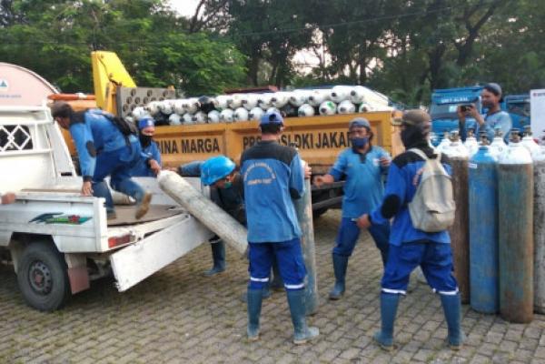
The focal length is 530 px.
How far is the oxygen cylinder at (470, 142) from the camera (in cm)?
476.2
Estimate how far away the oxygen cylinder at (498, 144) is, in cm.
430.5
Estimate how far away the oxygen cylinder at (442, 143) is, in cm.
488.1
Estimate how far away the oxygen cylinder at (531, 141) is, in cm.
433.2
